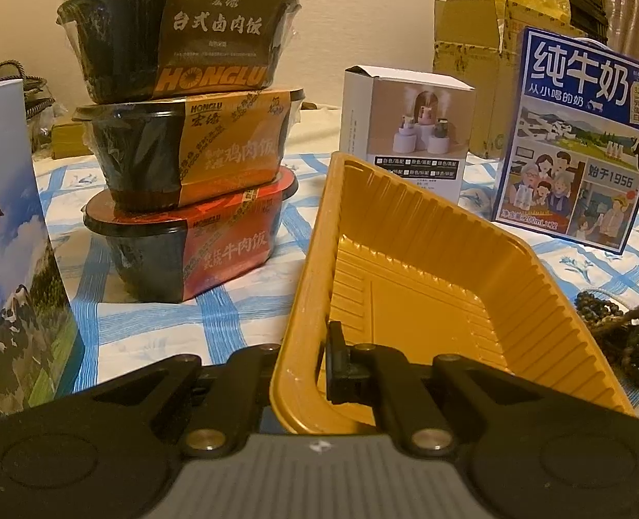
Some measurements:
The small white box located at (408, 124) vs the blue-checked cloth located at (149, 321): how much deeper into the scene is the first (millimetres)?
120 mm
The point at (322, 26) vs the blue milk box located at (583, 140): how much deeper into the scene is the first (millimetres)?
632 mm
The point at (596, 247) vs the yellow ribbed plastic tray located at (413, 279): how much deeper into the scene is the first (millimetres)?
130 mm
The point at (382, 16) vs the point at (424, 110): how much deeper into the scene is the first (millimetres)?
678 mm
